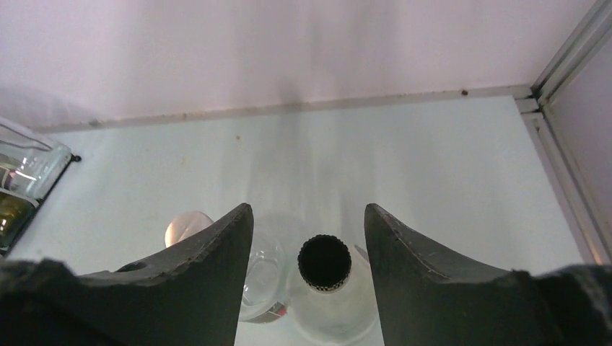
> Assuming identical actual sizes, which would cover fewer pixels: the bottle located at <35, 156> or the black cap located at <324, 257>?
the bottle
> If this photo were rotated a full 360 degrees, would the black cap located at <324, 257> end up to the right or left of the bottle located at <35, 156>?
right
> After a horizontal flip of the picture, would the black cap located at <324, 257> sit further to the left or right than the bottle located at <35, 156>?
left
